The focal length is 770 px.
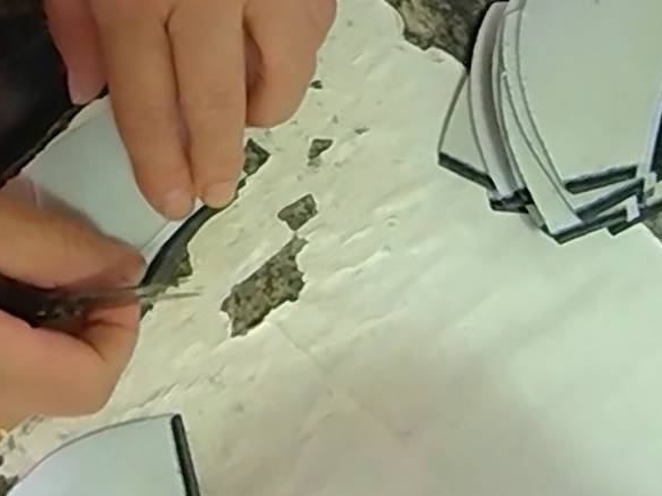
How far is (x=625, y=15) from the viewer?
0.853 ft

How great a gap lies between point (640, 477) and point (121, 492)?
0.568ft

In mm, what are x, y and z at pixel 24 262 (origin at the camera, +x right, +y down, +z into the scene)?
(-91, 3, 233)

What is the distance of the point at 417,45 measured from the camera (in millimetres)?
285

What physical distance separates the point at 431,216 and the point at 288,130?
6.1cm

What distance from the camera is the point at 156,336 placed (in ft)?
0.908

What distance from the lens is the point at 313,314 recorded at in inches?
10.97

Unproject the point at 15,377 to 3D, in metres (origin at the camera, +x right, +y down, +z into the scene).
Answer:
(-0.084, 0.033, 0.214)

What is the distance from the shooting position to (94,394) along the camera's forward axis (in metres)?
0.234

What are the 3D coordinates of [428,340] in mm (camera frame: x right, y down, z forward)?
(34, 30, 280)

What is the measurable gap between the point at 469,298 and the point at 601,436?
2.46 inches

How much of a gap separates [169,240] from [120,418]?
6.1cm

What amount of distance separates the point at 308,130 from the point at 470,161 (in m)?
0.060

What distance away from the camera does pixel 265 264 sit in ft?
0.919

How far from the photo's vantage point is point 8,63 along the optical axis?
349 millimetres

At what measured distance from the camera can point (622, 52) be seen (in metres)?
0.259

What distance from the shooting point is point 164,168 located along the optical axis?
25.5cm

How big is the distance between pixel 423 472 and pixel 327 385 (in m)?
0.043
